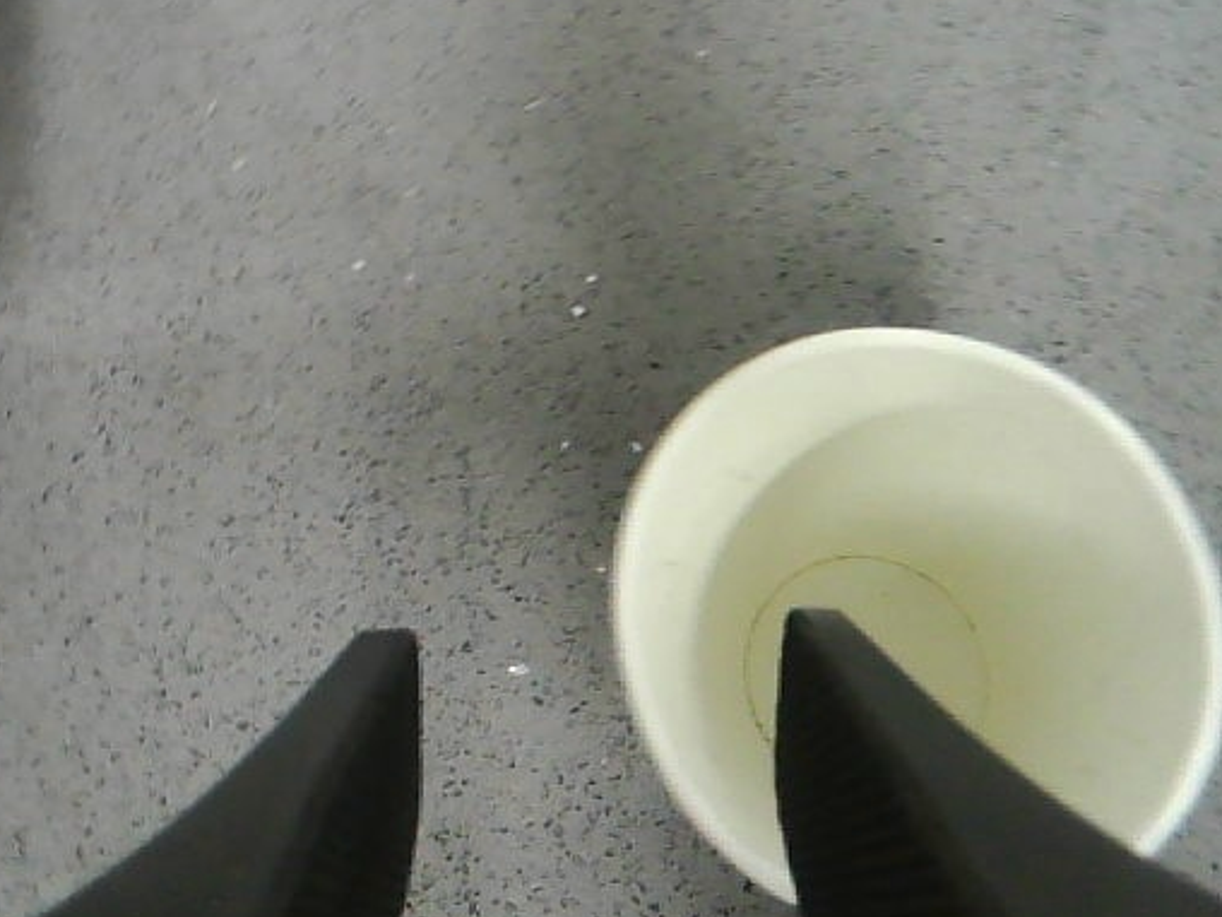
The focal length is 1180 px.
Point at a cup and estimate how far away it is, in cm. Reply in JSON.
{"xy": [922, 484], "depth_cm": 23.8}
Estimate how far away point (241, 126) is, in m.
0.38
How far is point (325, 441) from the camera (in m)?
0.34
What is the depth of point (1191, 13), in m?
0.34
